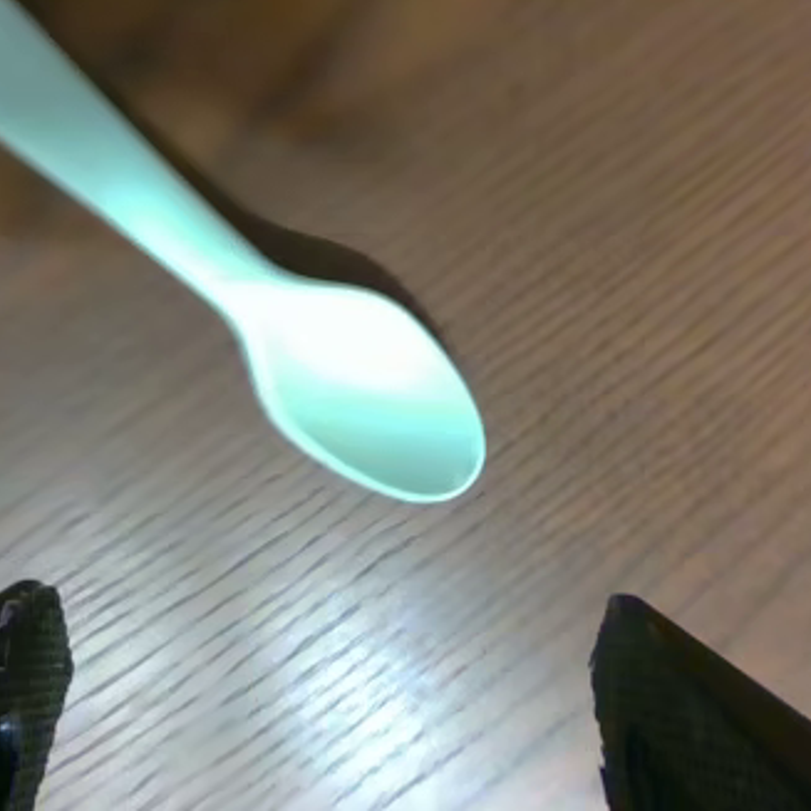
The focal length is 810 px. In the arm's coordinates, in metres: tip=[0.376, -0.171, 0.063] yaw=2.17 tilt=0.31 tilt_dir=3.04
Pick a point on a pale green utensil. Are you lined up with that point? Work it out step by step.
Pale green utensil: at (363, 393)
Where the gripper would land: (249, 464)
Offset right in the image ≈ 0.023 m
Offset up in the image ≈ 0.014 m
Image right, in the arm's axes = (cos(yaw), sin(yaw)) = (cos(2.17), sin(2.17)) = (-0.564, 0.826)
Image up, in the arm's axes = (-sin(yaw), cos(yaw)) = (-0.826, -0.564)
Move = offset right · image right + offset up · image up = 0.023 · (-0.564, 0.826) + 0.014 · (-0.826, -0.564) = (-0.025, 0.011) m
Target = tip + move = (0.376, -0.171) + (-0.025, 0.011) = (0.351, -0.160) m
Distance to move = √((-0.025)² + 0.011²) = 0.027 m
Lined up (within 0.02 m)? 0.027 ≥ 0.02, so no
